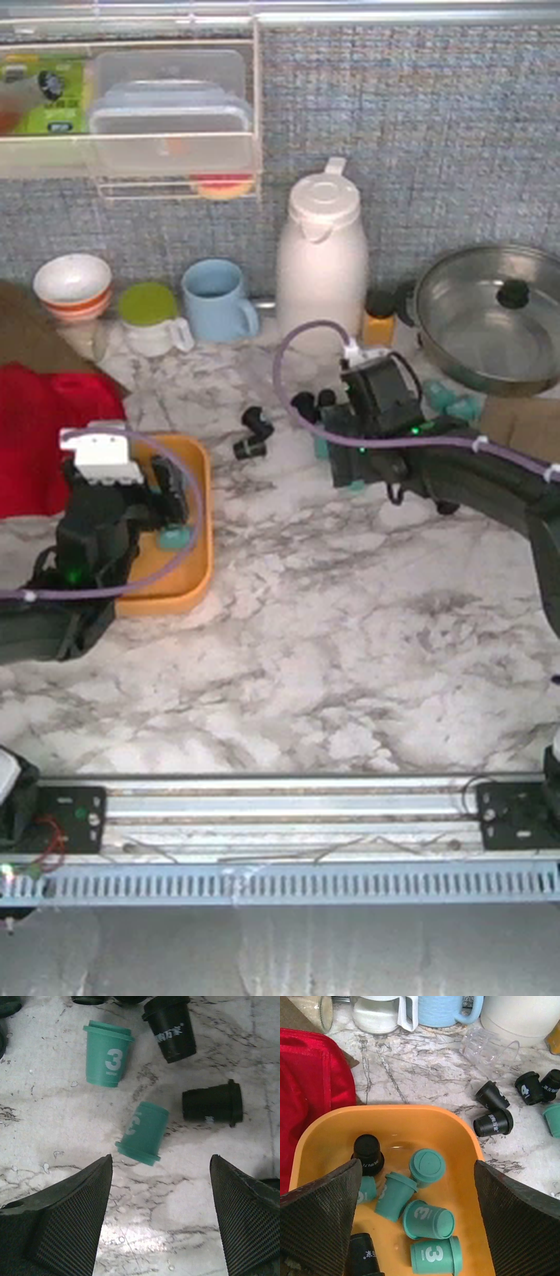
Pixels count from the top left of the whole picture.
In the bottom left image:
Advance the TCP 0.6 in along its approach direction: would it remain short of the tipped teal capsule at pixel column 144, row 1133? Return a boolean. true
